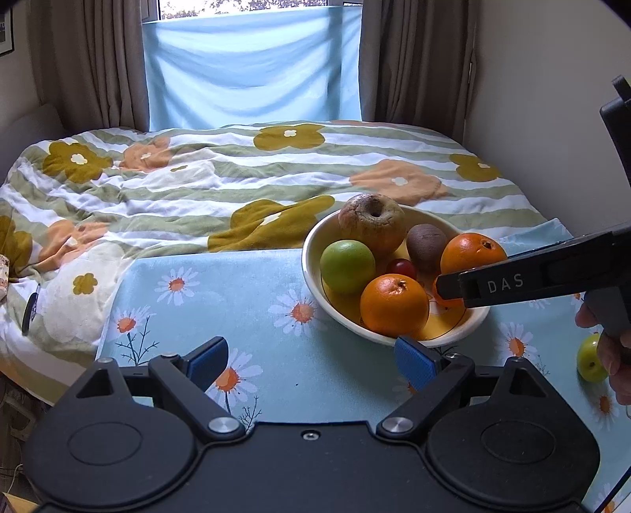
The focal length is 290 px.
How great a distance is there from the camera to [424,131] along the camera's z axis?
117.8cm

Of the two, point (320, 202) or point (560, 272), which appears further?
point (320, 202)

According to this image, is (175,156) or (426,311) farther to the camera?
(175,156)

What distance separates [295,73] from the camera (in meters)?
1.23

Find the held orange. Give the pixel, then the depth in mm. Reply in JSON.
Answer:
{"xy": [471, 253], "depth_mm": 189}

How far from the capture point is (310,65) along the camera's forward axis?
1211 mm

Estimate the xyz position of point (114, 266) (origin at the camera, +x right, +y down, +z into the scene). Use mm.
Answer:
(-458, -16, 580)

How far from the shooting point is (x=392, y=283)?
0.762ft

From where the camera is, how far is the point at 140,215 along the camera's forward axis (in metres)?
0.73

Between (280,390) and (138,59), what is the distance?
1.57 m

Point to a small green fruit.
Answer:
(589, 356)

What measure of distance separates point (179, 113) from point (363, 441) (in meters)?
1.67

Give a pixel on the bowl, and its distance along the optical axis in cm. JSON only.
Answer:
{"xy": [311, 253], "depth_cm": 29.4}

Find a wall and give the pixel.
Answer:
(552,98)

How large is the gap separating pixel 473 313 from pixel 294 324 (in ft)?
0.56

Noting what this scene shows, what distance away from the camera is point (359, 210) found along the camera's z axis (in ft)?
0.94

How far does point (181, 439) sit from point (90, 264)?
2.333 feet

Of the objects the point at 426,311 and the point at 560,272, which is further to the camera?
the point at 426,311

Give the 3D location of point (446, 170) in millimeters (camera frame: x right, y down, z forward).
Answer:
(465, -353, 890)

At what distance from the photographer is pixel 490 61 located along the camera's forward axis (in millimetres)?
877

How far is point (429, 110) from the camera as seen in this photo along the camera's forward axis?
1246 mm
